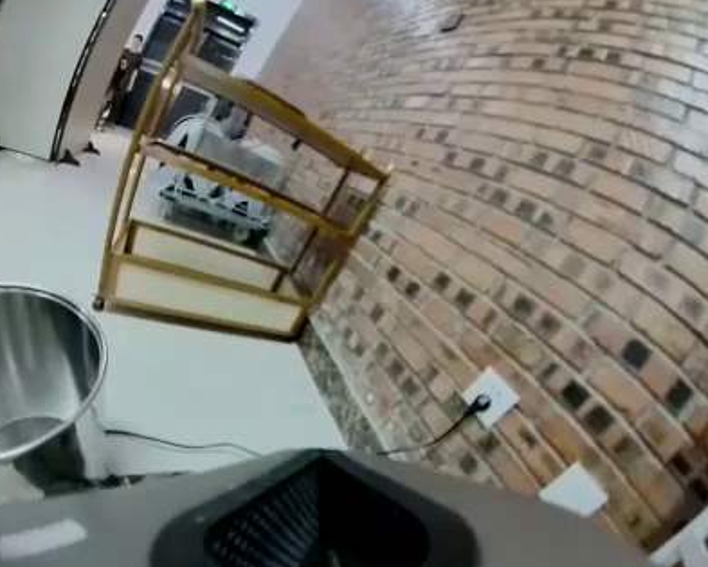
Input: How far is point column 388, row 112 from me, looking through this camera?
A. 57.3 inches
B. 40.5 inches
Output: B
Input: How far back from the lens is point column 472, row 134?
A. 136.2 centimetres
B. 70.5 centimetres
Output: B
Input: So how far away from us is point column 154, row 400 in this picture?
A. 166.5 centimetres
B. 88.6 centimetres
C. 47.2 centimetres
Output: C
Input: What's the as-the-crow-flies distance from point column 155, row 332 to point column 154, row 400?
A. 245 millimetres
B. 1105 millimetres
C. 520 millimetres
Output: A
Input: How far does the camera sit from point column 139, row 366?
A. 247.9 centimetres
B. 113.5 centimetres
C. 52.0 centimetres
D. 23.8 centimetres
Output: C
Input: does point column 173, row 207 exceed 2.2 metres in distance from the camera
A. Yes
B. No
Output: B
